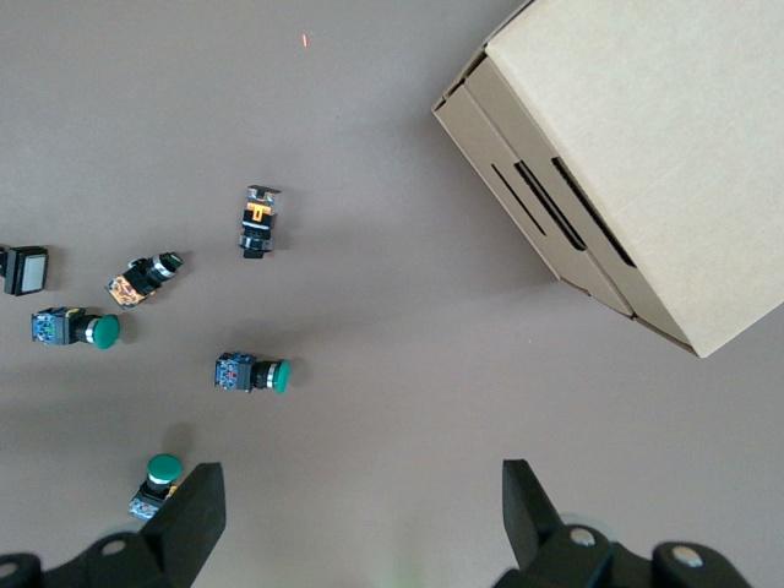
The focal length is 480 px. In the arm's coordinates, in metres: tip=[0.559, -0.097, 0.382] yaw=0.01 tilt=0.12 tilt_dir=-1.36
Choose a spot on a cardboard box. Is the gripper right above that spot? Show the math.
Cardboard box: pixel (619, 123)
Spot straight below the gripper: (373, 270)
Offset right in the picture ≈ 0.146 m
Offset up in the picture ≈ 0.129 m
Picture right, in the arm's axes = (cos(yaw), sin(yaw)) = (cos(0.01), sin(0.01)) = (1.000, 0.010)
Picture up, in the arm's axes = (-sin(yaw), cos(yaw)) = (-0.010, 1.000)
Move = offset right × picture right + offset up × picture up = 0.146 × (1.000, 0.010) + 0.129 × (-0.010, 1.000) = (0.145, 0.130) m
Target = tip + move = (0.559, -0.097) + (0.145, 0.130) = (0.704, 0.033) m
Length of the move = √(0.145² + 0.130²) = 0.195 m
Lined up (within 0.02 m)? 0.195 ≥ 0.02, so no
